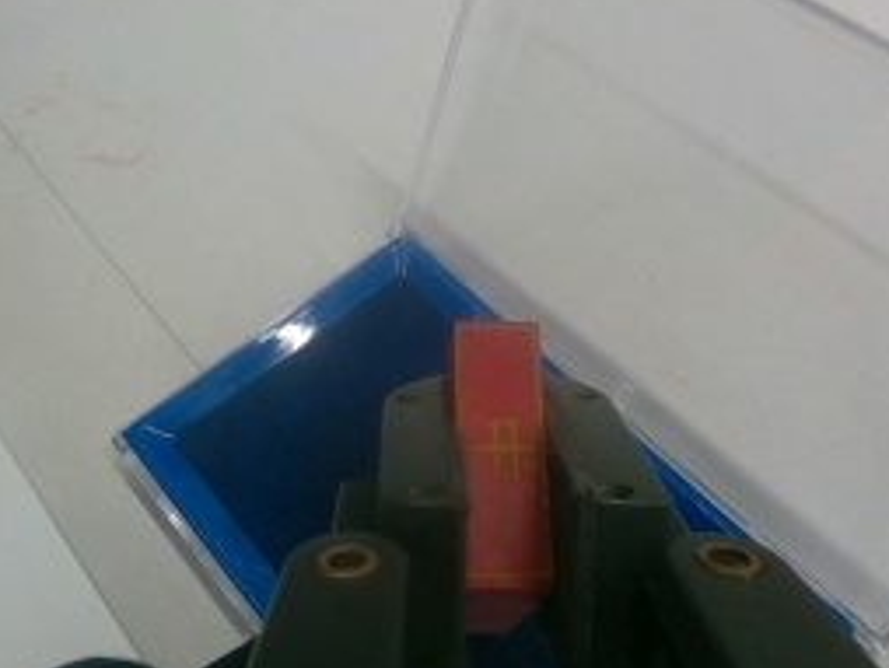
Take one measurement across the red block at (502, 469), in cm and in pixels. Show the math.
Real span: about 3.8 cm
Edge pixels: (494, 321), (511, 629)
Span in pixels = sqrt((511 - 494)^2 + (629 - 321)^2) = 308 px
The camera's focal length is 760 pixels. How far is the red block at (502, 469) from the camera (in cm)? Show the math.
Distance from the camera = focal length * real span / span in pixels = 760 * 3.8 / 308 = 9.4 cm
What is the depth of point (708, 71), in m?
0.234
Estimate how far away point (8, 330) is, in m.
0.200
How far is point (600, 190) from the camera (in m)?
0.214
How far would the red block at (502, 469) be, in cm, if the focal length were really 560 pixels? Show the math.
Distance from the camera = focal length * real span / span in pixels = 560 * 3.8 / 308 = 6.9 cm
